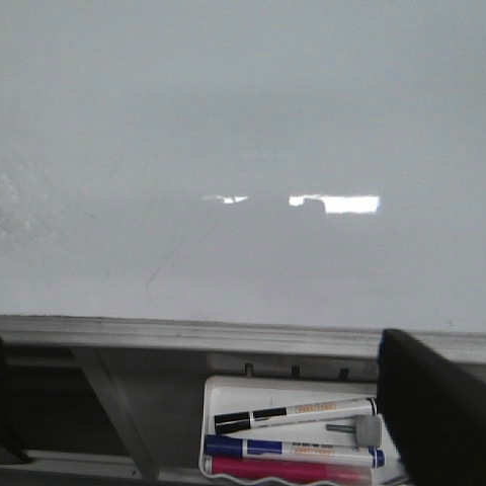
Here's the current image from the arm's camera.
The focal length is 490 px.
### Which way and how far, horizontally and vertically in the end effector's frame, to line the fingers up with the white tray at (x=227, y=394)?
Right: 32 millimetres and down: 214 millimetres.

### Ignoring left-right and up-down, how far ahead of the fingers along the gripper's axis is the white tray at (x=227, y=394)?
258 millimetres.

